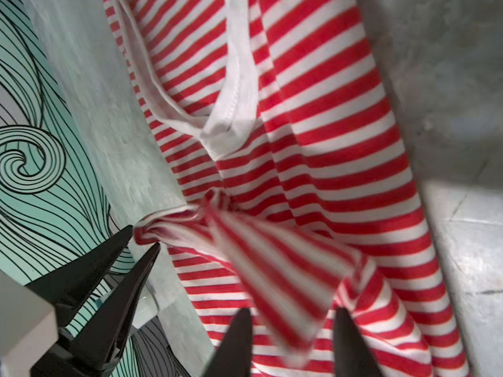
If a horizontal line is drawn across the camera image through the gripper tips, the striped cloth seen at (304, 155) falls above it.
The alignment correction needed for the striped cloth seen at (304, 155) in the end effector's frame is 1 centimetre right and 3 centimetres up.
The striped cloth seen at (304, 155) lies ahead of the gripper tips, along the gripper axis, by 4 centimetres.
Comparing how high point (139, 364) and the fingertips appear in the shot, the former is lower.
